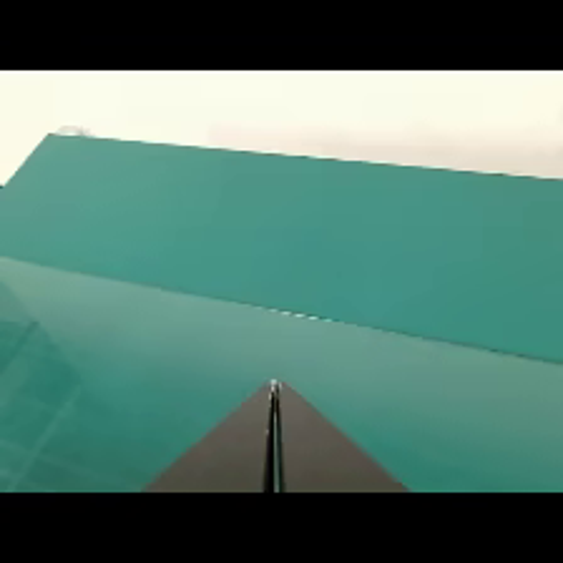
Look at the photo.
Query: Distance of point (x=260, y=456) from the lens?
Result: ~12.5 cm.
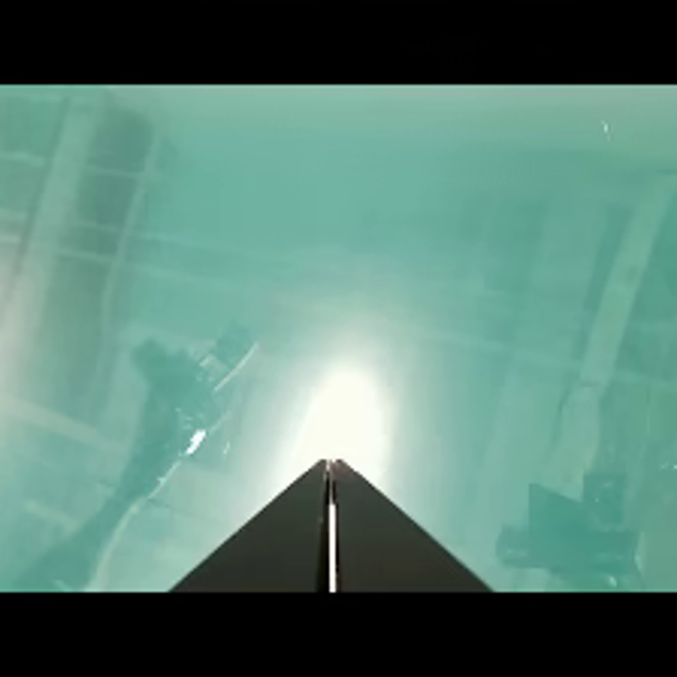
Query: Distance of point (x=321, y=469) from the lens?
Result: ~16.0 cm.
